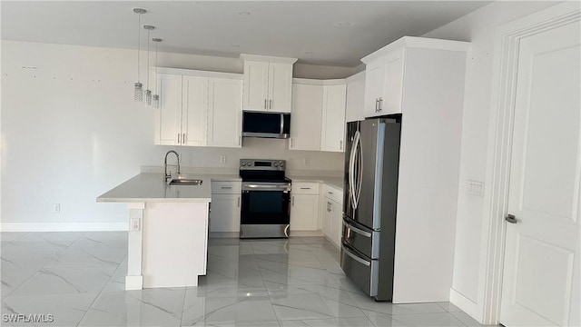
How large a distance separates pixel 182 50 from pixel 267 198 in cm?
236

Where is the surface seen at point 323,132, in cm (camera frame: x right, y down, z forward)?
(49, -46, 575)

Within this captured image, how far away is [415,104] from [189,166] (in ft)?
11.6

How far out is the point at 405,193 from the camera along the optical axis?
339cm

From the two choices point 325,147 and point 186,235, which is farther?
point 325,147

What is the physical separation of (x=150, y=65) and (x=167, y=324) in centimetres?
383

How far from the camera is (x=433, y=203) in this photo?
344 centimetres

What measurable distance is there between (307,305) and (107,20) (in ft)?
11.4

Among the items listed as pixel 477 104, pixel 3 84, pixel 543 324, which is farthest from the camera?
pixel 3 84

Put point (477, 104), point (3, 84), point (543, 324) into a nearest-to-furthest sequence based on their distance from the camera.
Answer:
1. point (543, 324)
2. point (477, 104)
3. point (3, 84)

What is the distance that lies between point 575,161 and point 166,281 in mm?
3381

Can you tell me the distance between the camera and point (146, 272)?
141 inches

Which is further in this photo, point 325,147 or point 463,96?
point 325,147

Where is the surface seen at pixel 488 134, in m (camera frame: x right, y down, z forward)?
(1.57, -0.23, 3.09)

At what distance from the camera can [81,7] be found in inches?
145

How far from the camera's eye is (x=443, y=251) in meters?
3.48

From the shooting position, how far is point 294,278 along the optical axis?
402 centimetres

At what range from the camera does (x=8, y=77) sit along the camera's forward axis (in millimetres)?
5230

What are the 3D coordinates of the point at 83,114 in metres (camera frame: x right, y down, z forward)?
(-2.87, -0.68, 5.43)

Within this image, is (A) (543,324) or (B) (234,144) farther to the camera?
(B) (234,144)

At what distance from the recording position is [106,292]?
3453 millimetres

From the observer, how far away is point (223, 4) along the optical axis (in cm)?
346

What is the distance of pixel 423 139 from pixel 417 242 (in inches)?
35.5
